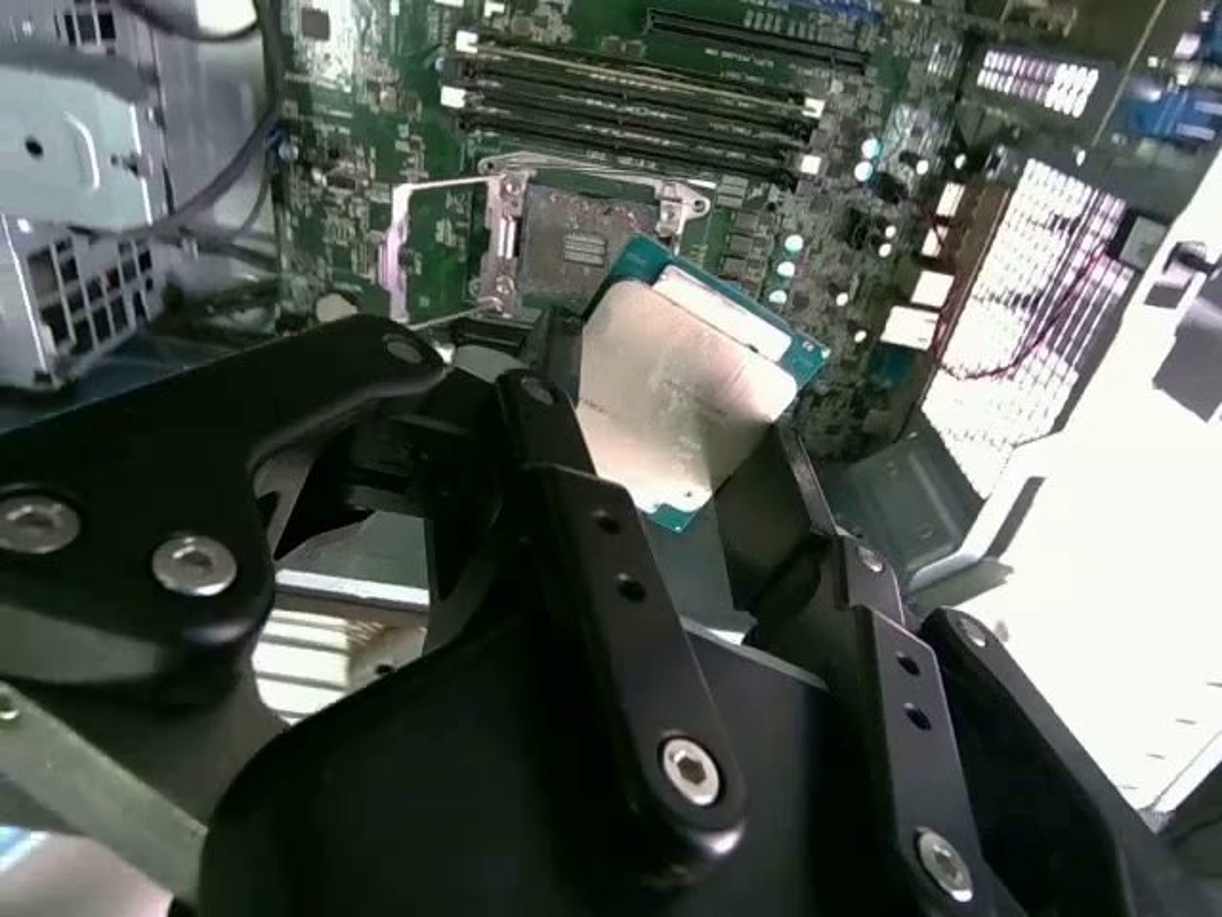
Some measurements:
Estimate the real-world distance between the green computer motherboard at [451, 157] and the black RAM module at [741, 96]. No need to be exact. About 127 millimetres.
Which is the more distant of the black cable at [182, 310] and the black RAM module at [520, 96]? The black cable.
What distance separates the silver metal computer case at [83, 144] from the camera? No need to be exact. About 251 millimetres.
